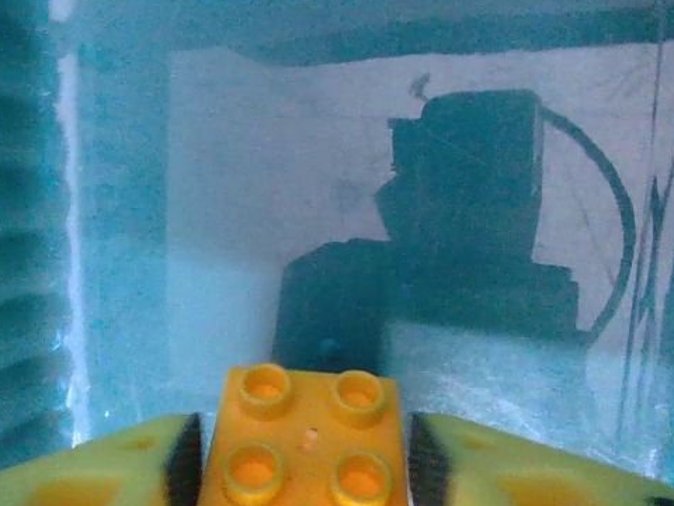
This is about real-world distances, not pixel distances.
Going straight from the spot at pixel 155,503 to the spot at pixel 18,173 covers 9 centimetres.
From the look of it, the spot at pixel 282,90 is 11 centimetres from the camera.
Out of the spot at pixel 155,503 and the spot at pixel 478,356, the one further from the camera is the spot at pixel 478,356.
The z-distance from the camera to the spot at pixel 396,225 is 11 centimetres.
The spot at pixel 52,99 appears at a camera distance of 12 centimetres.
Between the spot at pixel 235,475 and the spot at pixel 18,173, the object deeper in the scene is the spot at pixel 18,173.
